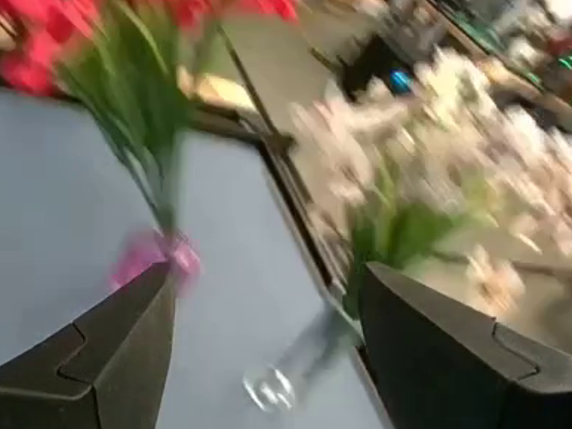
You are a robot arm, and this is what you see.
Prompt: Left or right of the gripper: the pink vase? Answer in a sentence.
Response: Measured against the claw, the pink vase lies left.

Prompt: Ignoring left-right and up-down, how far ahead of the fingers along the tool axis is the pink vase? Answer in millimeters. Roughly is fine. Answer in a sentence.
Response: Moving straight along its axis, the tool tip reaches the level of the pink vase after 301 millimetres.

